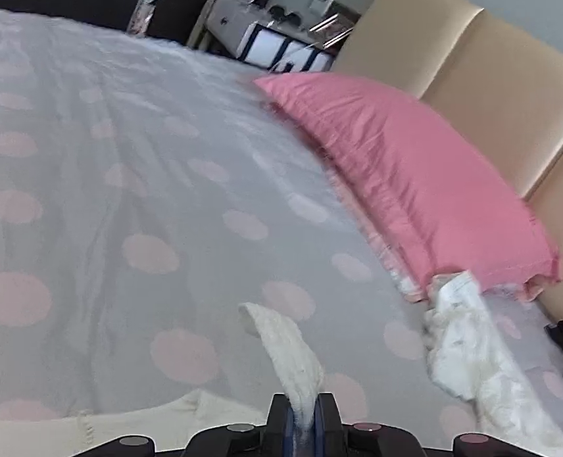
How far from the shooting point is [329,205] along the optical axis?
3.006ft

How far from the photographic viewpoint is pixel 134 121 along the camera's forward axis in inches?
32.78

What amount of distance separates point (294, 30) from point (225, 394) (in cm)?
165.0

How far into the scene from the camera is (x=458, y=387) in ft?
1.983

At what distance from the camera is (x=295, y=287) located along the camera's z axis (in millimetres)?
638

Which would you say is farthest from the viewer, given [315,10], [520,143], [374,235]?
[315,10]

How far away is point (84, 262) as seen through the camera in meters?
0.494

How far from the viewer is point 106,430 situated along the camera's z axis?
345 mm

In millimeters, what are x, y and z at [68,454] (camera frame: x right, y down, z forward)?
(-162, 163, 312)

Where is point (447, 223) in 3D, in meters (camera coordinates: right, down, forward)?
(0.303, -0.014, 0.861)

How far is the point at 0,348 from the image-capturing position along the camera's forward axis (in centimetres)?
35.7

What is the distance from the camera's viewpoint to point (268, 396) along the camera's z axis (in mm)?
460

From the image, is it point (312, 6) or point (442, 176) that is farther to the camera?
point (312, 6)

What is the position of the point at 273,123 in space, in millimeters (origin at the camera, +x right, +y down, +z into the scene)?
(-21, -251, 1156)

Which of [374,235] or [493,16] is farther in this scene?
[493,16]

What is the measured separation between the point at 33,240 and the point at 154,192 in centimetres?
21.7

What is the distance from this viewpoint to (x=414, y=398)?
56.0cm

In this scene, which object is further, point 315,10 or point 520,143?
point 315,10

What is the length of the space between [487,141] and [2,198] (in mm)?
1115

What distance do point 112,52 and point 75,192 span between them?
66.4cm

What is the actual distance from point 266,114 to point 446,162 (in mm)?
459

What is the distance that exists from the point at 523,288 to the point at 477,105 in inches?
20.38

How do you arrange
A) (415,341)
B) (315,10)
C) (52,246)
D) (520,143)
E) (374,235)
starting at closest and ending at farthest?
(52,246)
(415,341)
(374,235)
(520,143)
(315,10)
